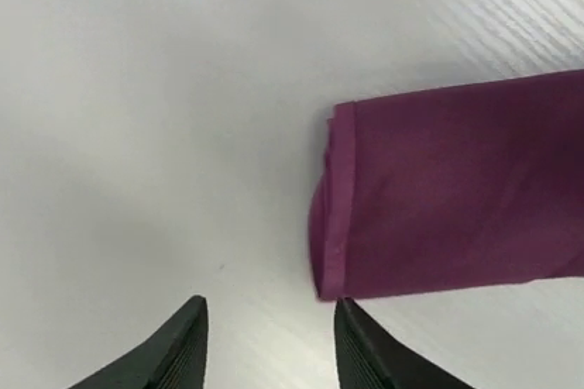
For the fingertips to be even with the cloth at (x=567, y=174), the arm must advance 0.075 meters.
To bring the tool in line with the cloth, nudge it right.
